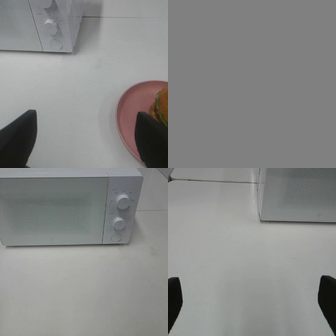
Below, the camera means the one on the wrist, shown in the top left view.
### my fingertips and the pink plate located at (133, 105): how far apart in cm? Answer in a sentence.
That's about 30.1 cm.

